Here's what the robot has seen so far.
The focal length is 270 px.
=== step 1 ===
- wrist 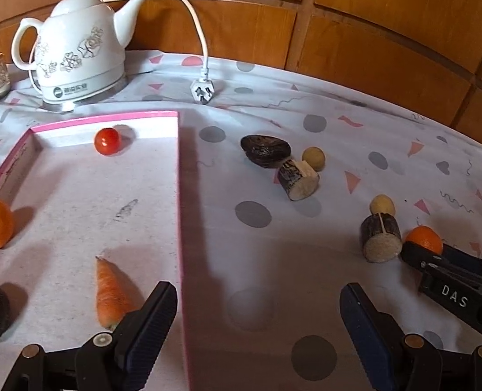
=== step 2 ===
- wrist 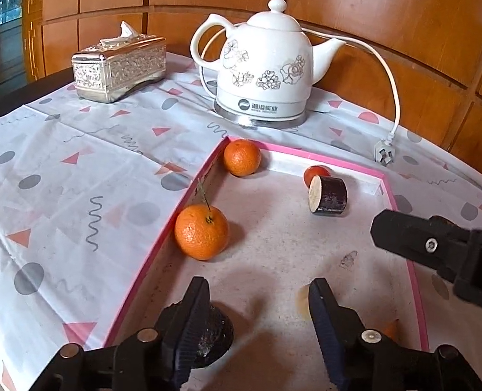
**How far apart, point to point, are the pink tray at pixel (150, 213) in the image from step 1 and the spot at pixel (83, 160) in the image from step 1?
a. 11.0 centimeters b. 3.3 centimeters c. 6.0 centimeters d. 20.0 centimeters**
a.

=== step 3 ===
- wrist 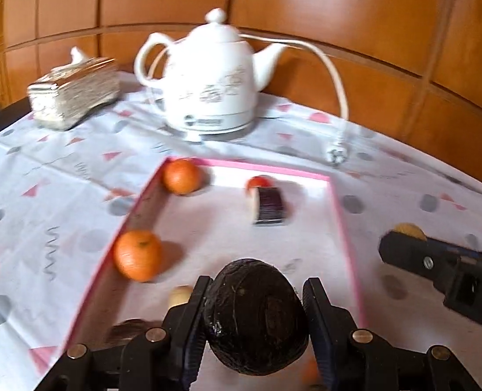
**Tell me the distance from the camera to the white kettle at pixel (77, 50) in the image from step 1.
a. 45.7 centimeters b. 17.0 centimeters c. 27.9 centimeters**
c.

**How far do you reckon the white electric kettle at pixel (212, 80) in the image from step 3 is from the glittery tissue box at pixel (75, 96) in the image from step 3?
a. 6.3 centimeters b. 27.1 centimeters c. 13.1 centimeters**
b.

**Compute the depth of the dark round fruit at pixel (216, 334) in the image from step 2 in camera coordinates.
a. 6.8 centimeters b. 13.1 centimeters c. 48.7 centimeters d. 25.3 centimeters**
b.

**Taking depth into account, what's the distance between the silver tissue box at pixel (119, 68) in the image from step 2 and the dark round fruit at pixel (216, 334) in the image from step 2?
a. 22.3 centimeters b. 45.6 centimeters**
b.

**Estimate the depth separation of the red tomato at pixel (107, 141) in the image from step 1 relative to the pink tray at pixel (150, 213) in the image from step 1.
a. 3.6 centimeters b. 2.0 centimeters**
a.

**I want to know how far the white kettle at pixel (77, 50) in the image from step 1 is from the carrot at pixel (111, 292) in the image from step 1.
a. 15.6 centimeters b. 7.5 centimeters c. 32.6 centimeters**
c.

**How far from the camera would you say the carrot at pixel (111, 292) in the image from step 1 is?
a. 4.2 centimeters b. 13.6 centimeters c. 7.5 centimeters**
b.

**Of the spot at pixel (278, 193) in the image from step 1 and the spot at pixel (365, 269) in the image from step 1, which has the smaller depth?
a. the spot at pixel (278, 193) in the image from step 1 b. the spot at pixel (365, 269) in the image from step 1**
b.

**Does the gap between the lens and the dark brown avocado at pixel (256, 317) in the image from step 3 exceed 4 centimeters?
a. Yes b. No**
a.

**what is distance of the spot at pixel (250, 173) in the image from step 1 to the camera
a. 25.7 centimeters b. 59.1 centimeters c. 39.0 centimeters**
a.

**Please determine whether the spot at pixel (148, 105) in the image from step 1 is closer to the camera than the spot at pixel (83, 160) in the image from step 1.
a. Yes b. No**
b.

